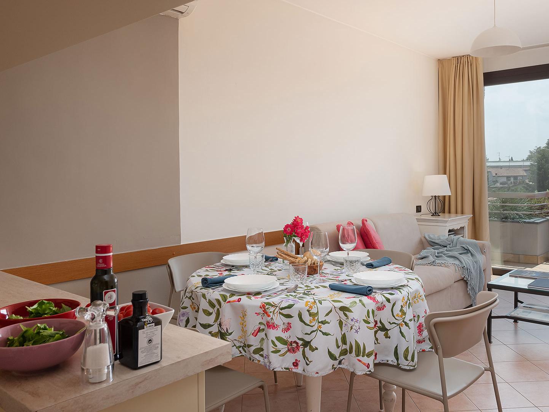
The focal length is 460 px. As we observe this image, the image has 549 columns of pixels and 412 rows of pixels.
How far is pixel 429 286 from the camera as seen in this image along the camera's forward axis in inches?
142

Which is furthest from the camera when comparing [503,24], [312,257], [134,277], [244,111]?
[503,24]

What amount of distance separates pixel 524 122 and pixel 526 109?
0.53ft

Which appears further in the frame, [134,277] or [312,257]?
[134,277]

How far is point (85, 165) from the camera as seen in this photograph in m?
2.63

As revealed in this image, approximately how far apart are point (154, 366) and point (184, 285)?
1841mm

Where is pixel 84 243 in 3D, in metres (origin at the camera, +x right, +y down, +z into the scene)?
(-1.10, 0.21, 2.66)

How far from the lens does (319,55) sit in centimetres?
419

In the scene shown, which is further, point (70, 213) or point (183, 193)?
point (183, 193)

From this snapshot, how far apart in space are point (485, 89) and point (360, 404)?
16.0 ft

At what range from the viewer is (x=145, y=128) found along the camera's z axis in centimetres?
291

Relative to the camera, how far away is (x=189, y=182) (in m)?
3.19

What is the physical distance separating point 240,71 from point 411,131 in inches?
111

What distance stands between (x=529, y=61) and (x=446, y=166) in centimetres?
160

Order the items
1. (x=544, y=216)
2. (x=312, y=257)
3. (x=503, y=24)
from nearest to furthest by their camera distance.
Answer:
1. (x=312, y=257)
2. (x=503, y=24)
3. (x=544, y=216)

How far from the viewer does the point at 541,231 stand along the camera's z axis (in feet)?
18.3

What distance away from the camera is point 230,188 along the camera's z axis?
3.46 meters

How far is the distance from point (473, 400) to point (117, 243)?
2306mm

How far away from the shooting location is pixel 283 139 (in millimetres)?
3865

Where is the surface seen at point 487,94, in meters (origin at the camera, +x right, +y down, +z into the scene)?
(2.81, -1.47, 5.94)

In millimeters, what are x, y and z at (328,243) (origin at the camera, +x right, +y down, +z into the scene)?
(272, 192, 2300)

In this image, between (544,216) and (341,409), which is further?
(544,216)

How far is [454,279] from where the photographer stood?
13.1ft
